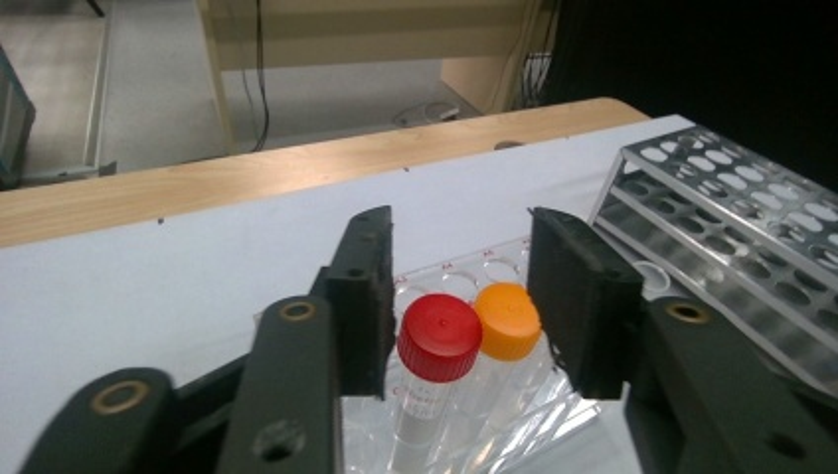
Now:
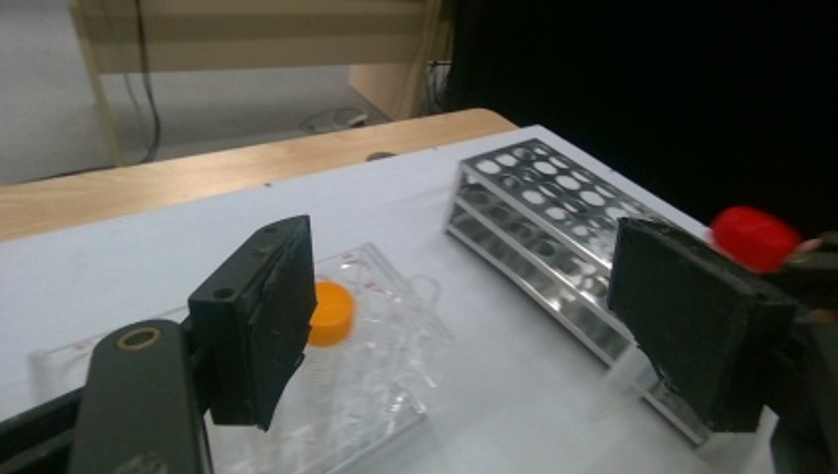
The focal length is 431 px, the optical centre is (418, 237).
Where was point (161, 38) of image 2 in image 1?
[275, 36]
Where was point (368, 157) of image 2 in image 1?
[496, 145]
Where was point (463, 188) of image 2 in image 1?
[618, 177]
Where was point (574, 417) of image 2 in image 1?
hidden
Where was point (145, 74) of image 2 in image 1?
[260, 70]
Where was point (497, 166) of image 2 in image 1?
[662, 154]
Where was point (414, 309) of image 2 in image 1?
hidden
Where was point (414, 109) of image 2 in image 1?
[507, 104]
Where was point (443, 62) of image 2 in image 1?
[541, 54]
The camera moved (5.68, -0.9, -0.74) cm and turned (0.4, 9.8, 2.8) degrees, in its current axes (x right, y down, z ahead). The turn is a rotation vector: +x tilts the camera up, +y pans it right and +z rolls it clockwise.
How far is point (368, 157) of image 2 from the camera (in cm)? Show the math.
Match in image 1: (496, 145)
Lens distortion: small
Without the rotation = (496, 145) rotated by (-0.4, -9.8, -2.8) degrees = (417, 148)
Disparity in x = 417 - 368 = 49 px
Pixels from centre = 417 - 418 = -1 px
Depth = (focal length * move right - pixels from centre * move ahead) / disparity = (431 * 5.68 - (-1) * (-0.74)) / 49 = (2448.08 - 0.74) / 49 = 2447.34 / 49 = 49.9 cm
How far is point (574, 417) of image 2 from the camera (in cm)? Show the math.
Match in image 1: hidden, so can't triangulate
Estimated depth ≈ 26.7 cm
